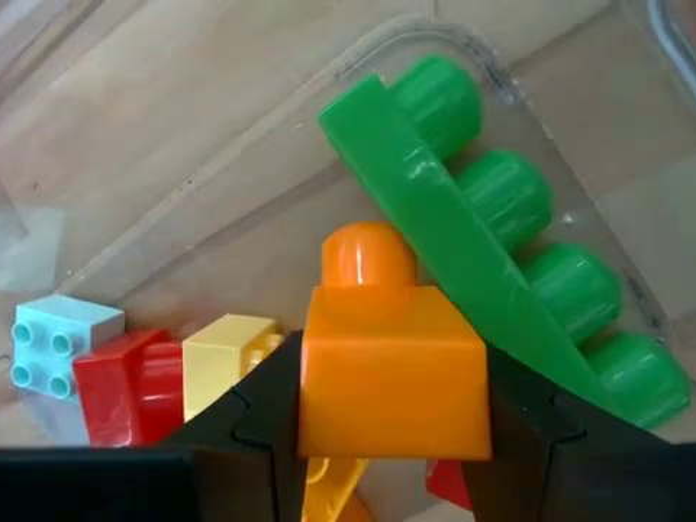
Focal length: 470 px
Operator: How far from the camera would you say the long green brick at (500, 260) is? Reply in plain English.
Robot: Measured from the camera, the long green brick at (500, 260) is 0.116 meters away.
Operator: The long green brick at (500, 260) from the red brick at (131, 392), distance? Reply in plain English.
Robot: A string stretched from the long green brick at (500, 260) to the red brick at (131, 392) would measure 0.120 meters.
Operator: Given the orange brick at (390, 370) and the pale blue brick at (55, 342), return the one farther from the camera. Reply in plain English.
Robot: Given the orange brick at (390, 370) and the pale blue brick at (55, 342), the farther one from the lens is the pale blue brick.
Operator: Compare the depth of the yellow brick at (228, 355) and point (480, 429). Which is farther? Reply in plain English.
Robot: Between the yellow brick at (228, 355) and point (480, 429), the object deeper in the scene is the yellow brick at (228, 355).
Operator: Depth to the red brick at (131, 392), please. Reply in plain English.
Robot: The red brick at (131, 392) appears at a camera distance of 0.148 meters.
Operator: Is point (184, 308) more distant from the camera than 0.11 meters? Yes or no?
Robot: Yes
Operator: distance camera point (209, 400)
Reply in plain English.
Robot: Relative to the camera, point (209, 400) sits at a depth of 0.135 meters.
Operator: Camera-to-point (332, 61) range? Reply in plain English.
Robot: From the viewpoint of this photo, point (332, 61) is 0.152 meters away.
